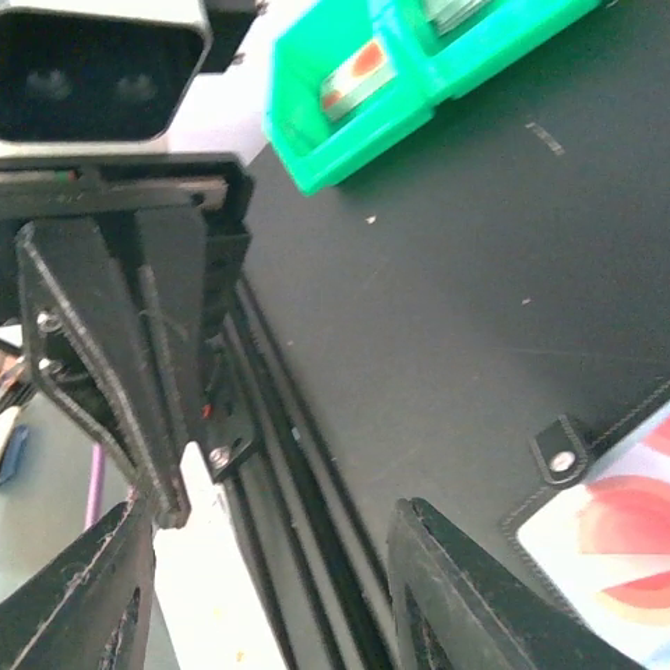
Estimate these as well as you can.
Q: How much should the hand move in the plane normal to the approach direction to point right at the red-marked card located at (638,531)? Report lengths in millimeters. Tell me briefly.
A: Move the gripper 142 millimeters right and 86 millimeters down.
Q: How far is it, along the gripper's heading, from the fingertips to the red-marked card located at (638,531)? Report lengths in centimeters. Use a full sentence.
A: Only counting the approach direction, the red-marked card located at (638,531) is forward of the fingertip plane by 8.5 centimeters.
